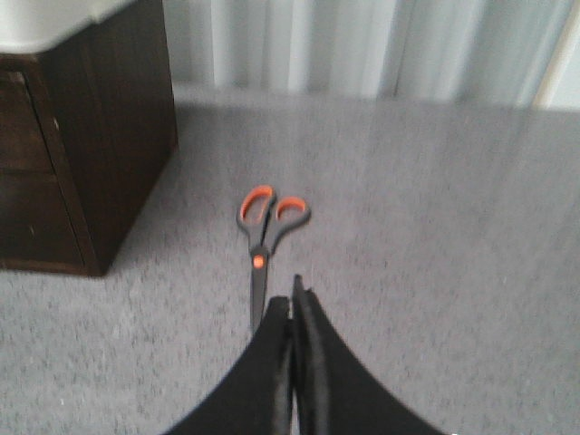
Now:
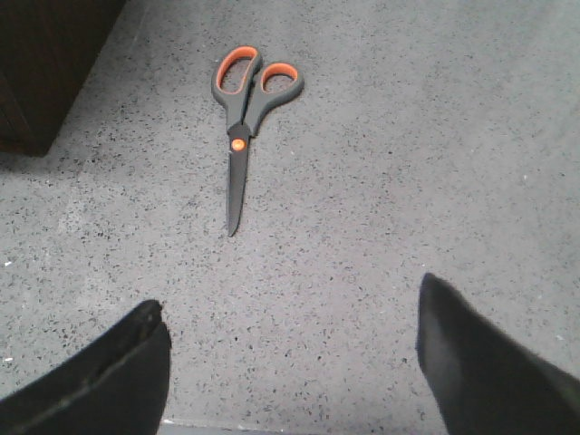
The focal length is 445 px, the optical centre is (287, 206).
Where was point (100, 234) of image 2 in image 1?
[146, 338]
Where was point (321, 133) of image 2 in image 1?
[326, 250]
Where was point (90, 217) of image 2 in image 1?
[138, 324]
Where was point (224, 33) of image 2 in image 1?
[245, 178]
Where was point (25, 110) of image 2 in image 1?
[96, 240]
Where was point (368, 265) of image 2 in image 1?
[373, 358]
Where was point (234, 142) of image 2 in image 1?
[255, 260]
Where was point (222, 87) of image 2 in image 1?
[245, 218]
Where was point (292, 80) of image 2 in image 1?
[301, 210]
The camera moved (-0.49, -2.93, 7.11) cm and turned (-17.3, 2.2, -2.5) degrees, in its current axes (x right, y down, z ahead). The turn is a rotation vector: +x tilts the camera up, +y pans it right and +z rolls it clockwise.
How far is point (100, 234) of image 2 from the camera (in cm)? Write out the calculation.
Match in image 1: (146, 338)
Lens distortion: small
Corrected for the turn = (146, 338) rotated by (17.3, -2.2, 2.5) degrees = (130, 194)
Parallax in y = 194 − 234 = -40 px
Pixels from centre = 194 − 206 = -12 px
Depth = (focal length × move down − pixels from centre × move ahead) ÷ parallax = (445 × (-2.93) − (-12) × 7.11) ÷ (-40) = (-1303.85 − (-85.32)) ÷ (-40) = -1218.53 ÷ (-40) = 30.5 cm
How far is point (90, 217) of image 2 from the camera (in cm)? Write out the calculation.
Match in image 1: (138, 324)
Lens distortion: small
Corrected for the turn = (138, 324) rotated by (17.3, -2.2, 2.5) degrees = (122, 181)
Parallax in y = 181 − 217 = -36 px
Pixels from centre = 181 − 206 = -25 px
Depth = (focal length × move down − pixels from centre × move ahead) ÷ parallax = (445 × (-2.93) − (-25) × 7.11) ÷ (-36) = (-1303.85 − (-177.75)) ÷ (-36) = -1126.1 ÷ (-36) = 31.3 cm
